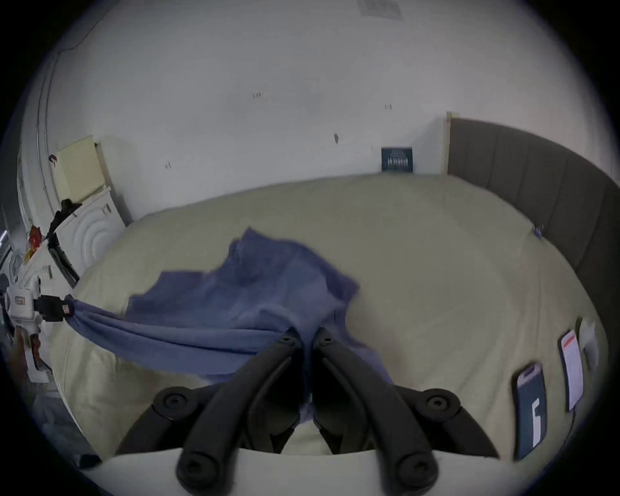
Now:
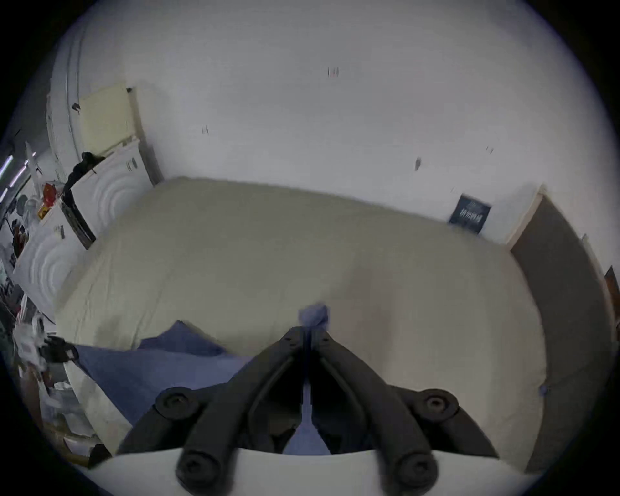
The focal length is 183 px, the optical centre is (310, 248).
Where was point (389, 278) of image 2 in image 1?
[330, 206]
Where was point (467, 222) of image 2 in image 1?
[397, 166]
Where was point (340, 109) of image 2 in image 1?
[265, 116]
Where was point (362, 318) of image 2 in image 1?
[313, 229]
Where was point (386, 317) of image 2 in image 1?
[334, 224]
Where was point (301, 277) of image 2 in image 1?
[258, 225]
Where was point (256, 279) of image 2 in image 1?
[222, 237]
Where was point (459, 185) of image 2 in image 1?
[376, 142]
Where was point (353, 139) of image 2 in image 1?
[281, 136]
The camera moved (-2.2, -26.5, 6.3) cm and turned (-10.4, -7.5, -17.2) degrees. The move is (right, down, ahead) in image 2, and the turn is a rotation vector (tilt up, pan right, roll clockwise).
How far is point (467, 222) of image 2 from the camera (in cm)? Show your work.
Match in image 1: (397, 166)
Lens distortion: too large to triangulate
Depth ≈ 61.4 cm
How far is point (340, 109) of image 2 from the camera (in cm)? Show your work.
Match in image 1: (265, 116)
Lens distortion: too large to triangulate
Depth ≈ 52.4 cm
